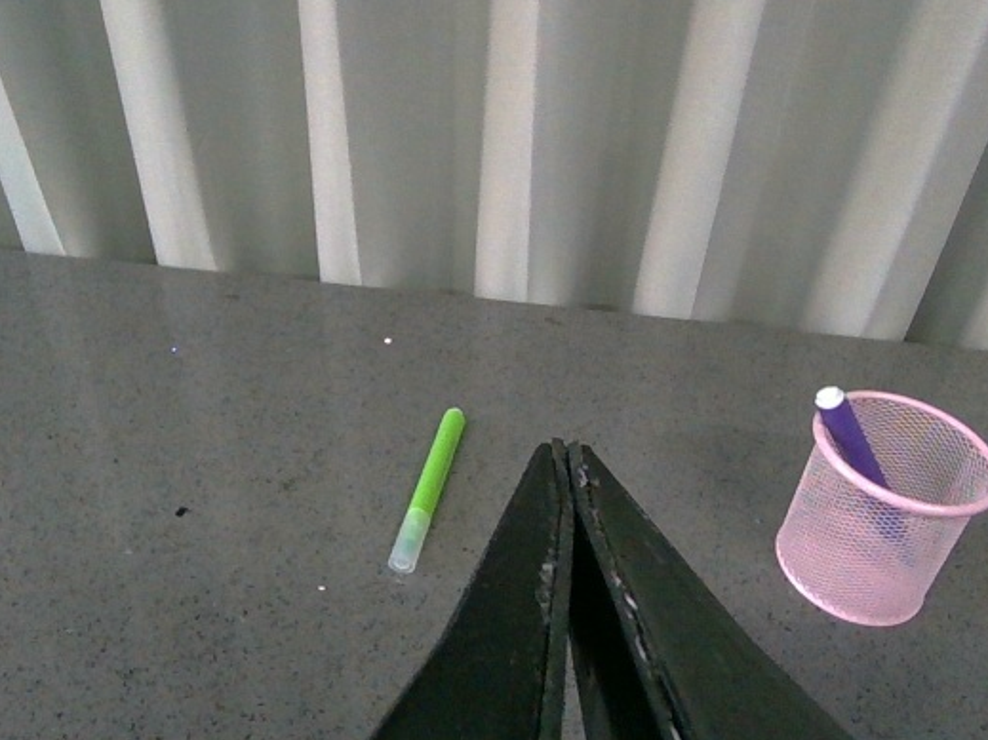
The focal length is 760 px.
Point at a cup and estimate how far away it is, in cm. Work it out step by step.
Location: (861, 548)
Endpoints: (807, 596), (938, 411)
Size in the image = √((938 - 807)² + (596 - 411)²) = 227 px
Actual size ≈ 12.5 cm
Distance from the camera = focal length × actual size / size in the image = 760 × 12.5 / 227 = 41.9 cm
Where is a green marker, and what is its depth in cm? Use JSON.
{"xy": [410, 541], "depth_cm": 43.3}
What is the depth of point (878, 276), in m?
0.634
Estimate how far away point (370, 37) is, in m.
0.572
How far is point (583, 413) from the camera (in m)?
0.555
